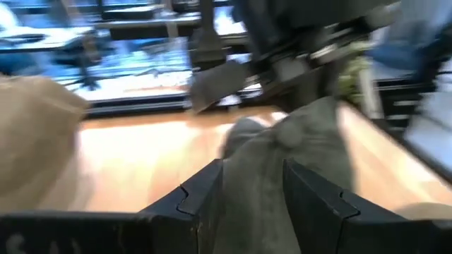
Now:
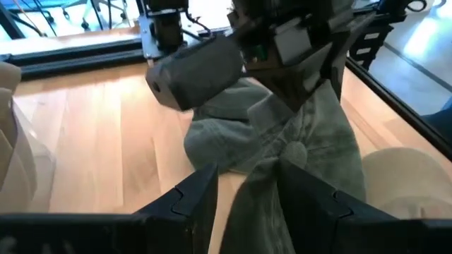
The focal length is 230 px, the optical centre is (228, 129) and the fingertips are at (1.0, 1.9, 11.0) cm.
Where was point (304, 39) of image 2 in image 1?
[299, 66]
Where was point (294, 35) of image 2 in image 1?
[289, 62]
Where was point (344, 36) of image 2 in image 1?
[331, 64]
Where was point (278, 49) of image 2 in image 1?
[277, 71]
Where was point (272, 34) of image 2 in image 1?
[272, 62]
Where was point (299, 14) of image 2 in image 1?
[294, 48]
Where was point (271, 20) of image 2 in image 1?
[275, 53]
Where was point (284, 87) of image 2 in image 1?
[289, 103]
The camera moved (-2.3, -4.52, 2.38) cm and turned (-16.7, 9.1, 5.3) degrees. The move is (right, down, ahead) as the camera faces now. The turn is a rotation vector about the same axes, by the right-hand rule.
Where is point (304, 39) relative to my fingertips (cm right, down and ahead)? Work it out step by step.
In image 1: (299, 66)
Lens distortion: small
With the camera's turn undone = (299, 66) rotated by (16.7, -9.1, -5.3) degrees = (257, -16)
Parallax in y = -16 - 39 = -55 px
Pixels from centre = -16 - 129 = -145 px
Depth = (focal length * move down - pixels from centre * move ahead) / parallax = (230 * (-4.52) - (-145) * 2.38) / (-55) = (-1039.6 - (-345.1)) / (-55) = -694.5 / (-55) = 12.6 cm
Right of the camera = (x - centre x) * depth / focal length = (304 - 228) * 12.6 / 230 = 4.2 cm
Down from the camera = (y - centre y) * depth / focal length = (39 - 129) * 12.6 / 230 = -4.9 cm
From the fingertips = (right, down, depth) - fingertips = (4.2, -4.9, 12.6) - (1.0, 1.9, 11.0) = (3.2, -6.8, 1.6) cm
Would closing now pinch that exact spot? no
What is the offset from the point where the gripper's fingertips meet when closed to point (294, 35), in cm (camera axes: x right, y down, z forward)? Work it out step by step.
In image 1: (289, 62)
Lens distortion: small
With the camera's turn undone = (289, 62) rotated by (16.7, -9.1, -5.3) degrees = (246, -21)
Parallax in y = -21 - 35 = -56 px
Pixels from centre = -21 - 129 = -150 px
Depth = (focal length * move down - pixels from centre * move ahead) / parallax = (230 * (-4.52) - (-150) * 2.38) / (-56) = (-1039.6 - (-357)) / (-56) = -682.6 / (-56) = 12.2 cm
Right of the camera = (x - centre x) * depth / focal length = (294 - 228) * 12.2 / 230 = 3.5 cm
Down from the camera = (y - centre y) * depth / focal length = (35 - 129) * 12.2 / 230 = -5.0 cm
From the fingertips = (right, down, depth) - fingertips = (3.5, -5.0, 12.2) - (1.0, 1.9, 11.0) = (2.5, -6.9, 1.2) cm
Would closing now pinch that exact spot? no
